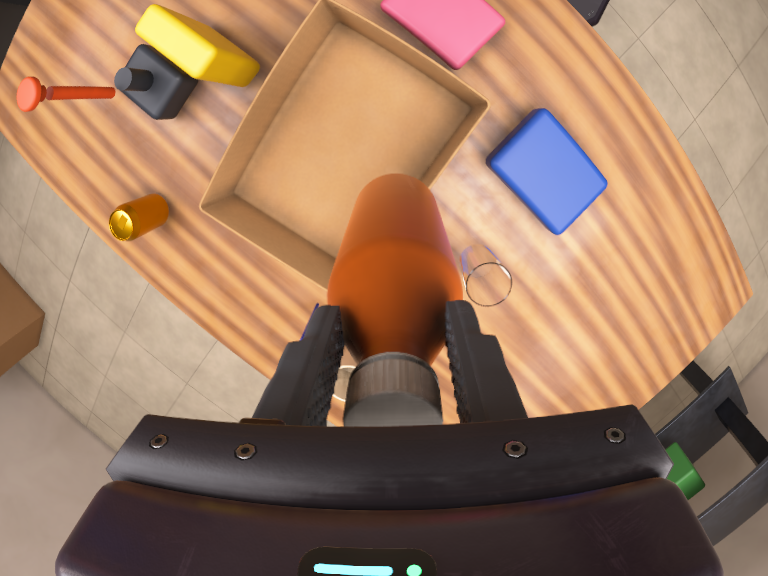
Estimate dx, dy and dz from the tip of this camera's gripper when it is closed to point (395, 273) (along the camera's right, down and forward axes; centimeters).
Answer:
(0.1, -2.1, -0.3)

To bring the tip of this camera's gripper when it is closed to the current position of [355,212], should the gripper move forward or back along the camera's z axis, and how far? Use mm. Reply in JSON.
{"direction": "forward", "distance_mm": 81}

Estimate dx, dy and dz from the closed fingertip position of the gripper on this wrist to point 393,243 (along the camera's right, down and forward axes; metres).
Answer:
(0.000, -0.034, 0.008)

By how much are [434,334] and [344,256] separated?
0.186 feet

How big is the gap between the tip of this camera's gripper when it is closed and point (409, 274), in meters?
0.021

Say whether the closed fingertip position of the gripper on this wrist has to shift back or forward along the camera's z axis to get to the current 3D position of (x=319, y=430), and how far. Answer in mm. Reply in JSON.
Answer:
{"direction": "back", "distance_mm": 89}

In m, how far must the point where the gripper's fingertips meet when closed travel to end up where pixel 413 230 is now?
0.048

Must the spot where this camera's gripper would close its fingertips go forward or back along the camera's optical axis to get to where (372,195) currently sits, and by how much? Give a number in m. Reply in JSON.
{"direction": "forward", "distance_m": 0.087}

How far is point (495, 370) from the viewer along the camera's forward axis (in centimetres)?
11.0

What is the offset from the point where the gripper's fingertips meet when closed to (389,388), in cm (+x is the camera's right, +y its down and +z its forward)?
(-0.2, 1.5, -4.9)

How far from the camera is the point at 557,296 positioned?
68.8 centimetres

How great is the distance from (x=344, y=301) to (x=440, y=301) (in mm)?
40

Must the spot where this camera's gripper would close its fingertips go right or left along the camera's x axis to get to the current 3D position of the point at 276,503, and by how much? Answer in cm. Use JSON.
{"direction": "left", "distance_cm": 2.2}

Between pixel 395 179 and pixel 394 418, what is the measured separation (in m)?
0.196

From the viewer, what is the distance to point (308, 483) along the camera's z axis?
6.2 centimetres

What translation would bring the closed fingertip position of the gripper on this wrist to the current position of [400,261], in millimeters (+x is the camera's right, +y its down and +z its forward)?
(3, -26, 1)

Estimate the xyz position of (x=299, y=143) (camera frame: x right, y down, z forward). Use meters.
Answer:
(-0.135, -0.231, 0.600)

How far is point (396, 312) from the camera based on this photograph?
0.149 metres

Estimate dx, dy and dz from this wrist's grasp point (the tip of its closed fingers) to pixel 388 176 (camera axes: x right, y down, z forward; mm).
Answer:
(-1, -97, 123)

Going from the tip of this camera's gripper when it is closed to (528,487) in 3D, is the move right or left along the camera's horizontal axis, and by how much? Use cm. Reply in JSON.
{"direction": "right", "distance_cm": 2.0}
